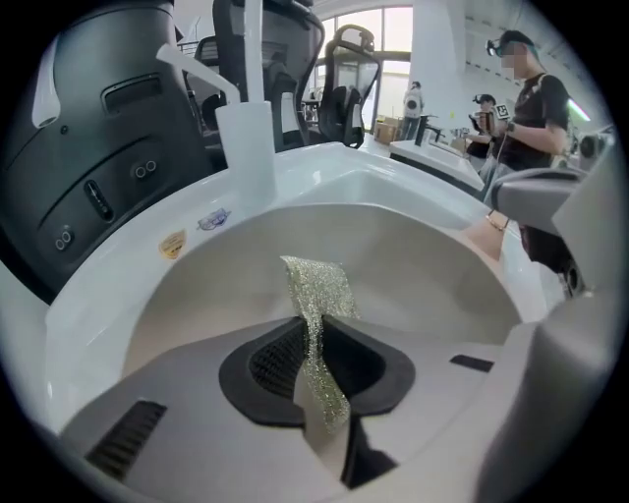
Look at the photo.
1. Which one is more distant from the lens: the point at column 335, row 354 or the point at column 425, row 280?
the point at column 425, row 280
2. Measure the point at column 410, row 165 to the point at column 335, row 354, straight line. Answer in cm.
approx. 70.1 cm
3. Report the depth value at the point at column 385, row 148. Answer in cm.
approx. 291.0 cm
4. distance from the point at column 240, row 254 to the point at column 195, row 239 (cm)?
approx. 5.7 cm
